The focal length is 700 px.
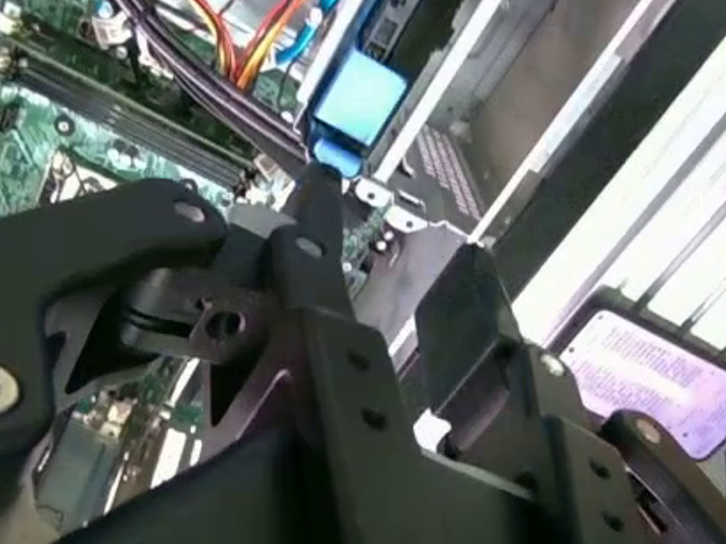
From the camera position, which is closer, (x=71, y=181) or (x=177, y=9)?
(x=177, y=9)

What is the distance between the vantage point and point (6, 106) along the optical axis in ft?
1.232

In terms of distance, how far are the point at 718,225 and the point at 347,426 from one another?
428 millimetres

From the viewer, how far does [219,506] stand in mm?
70

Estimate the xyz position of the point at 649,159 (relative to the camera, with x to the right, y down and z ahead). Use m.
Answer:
(0.169, -0.066, 0.419)

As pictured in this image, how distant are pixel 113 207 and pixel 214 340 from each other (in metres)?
0.025

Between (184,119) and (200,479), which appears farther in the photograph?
(184,119)

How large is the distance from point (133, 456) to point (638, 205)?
0.352 meters

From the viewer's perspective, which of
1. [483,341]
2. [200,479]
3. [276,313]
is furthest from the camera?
[483,341]

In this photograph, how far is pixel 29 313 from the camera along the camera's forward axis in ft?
0.246

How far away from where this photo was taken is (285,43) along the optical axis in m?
0.323

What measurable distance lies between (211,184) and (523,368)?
0.304 metres

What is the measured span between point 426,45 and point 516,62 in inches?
6.20

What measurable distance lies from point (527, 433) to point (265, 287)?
4.6 cm

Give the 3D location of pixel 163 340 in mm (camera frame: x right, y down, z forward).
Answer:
(-30, 10, 104)

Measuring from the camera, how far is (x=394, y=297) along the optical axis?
0.376 m

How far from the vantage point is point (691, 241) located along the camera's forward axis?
44.6cm

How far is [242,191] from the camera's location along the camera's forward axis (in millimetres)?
393

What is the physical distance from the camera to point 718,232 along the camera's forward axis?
443 millimetres

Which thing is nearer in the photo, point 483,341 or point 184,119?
point 483,341

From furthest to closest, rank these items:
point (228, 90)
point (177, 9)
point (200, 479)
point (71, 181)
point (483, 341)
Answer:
point (71, 181), point (177, 9), point (228, 90), point (483, 341), point (200, 479)

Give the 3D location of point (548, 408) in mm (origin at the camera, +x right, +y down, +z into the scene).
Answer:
(29, 22, 110)

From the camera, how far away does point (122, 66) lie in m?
0.358
